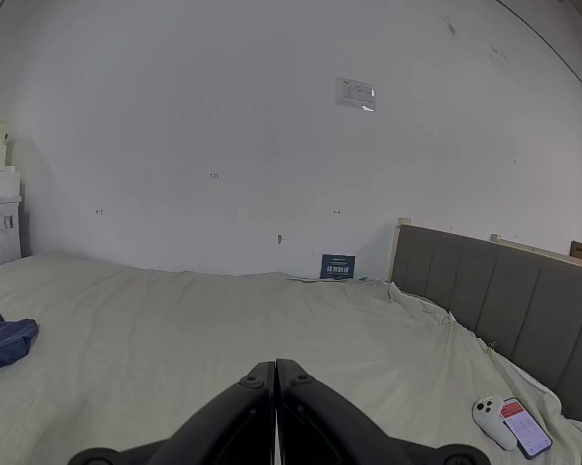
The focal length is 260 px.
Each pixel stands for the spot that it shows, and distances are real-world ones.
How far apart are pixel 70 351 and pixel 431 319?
3.306 feet

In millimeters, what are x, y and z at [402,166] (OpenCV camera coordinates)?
(592, -357, 1261)

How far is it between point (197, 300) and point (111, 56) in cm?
144.8

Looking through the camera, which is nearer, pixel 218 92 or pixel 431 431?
pixel 431 431

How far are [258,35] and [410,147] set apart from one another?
1.00 metres

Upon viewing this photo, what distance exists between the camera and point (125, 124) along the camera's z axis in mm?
1064

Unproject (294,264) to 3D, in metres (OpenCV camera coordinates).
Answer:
(0.019, 0.157, 1.247)

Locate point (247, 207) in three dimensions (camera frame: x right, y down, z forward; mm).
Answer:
(-206, -119, 1191)

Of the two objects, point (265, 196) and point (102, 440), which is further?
point (265, 196)

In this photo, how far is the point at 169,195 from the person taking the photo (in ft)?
3.73

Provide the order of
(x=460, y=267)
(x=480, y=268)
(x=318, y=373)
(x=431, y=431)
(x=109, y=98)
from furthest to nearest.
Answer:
(x=109, y=98)
(x=460, y=267)
(x=480, y=268)
(x=318, y=373)
(x=431, y=431)

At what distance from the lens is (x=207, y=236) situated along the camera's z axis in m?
1.18

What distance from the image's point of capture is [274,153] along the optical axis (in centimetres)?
117.9

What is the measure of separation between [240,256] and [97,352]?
0.83m

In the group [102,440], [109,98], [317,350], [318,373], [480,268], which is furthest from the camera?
[109,98]

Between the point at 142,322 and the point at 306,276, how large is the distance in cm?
83.3

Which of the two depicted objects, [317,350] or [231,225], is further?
[231,225]

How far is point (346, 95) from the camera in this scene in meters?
1.18

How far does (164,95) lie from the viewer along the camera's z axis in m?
1.07

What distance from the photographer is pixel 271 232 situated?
121.7 centimetres

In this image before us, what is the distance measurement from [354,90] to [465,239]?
0.92 metres

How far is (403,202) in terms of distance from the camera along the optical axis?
1282mm

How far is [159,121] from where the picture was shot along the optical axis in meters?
1.09
